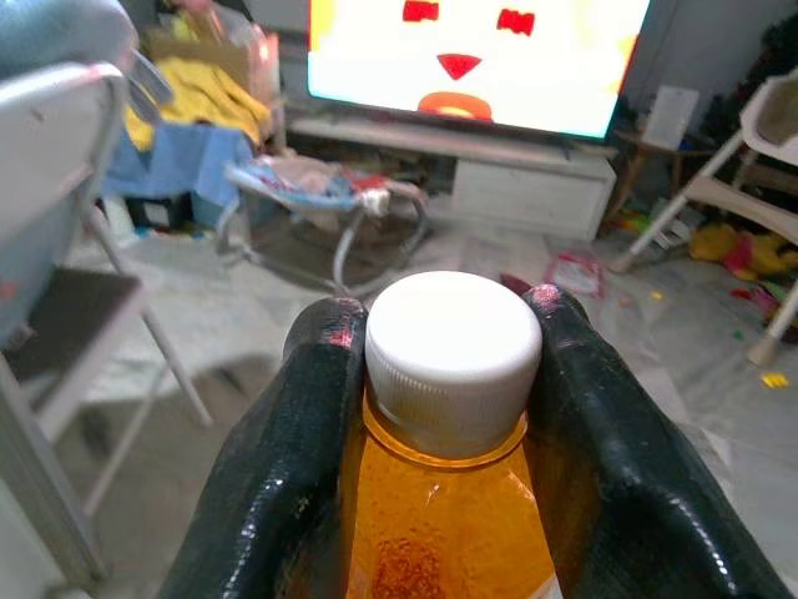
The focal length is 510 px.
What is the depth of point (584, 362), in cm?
7.2
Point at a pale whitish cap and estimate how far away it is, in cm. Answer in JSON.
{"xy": [453, 340], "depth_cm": 7.2}
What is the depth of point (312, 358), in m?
0.068
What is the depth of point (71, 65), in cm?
54.6
